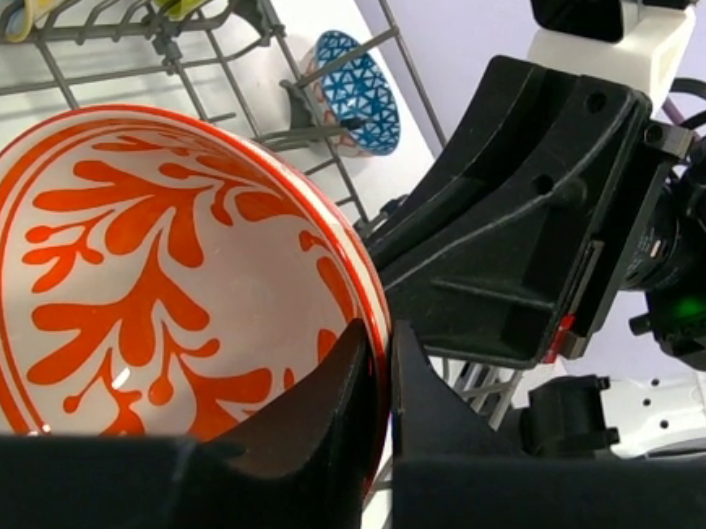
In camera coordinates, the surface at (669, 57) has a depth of 0.218 metres.
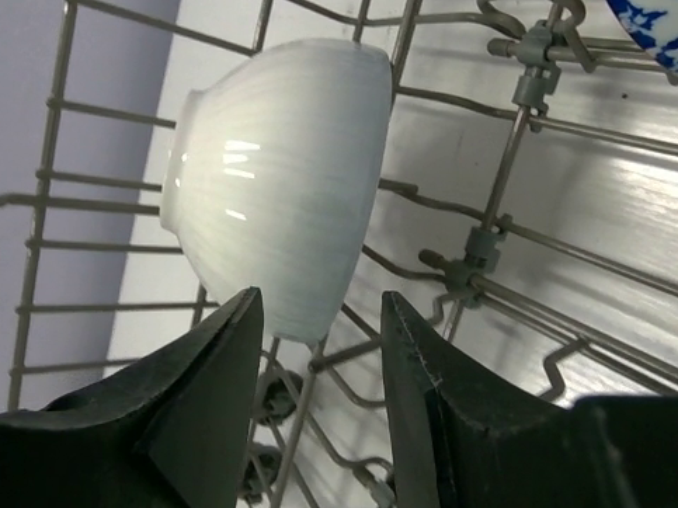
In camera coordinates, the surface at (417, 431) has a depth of 0.079 metres.
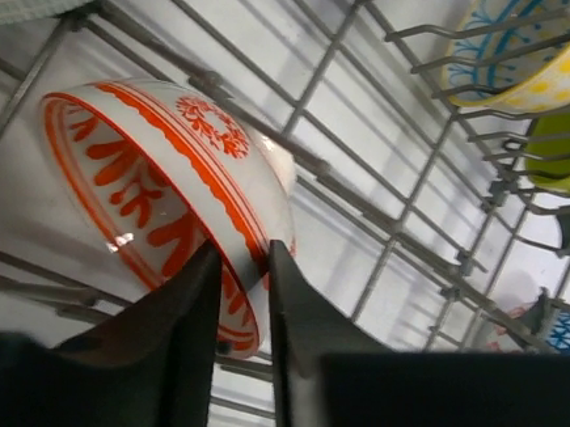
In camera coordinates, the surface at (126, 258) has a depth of 0.236 metres.
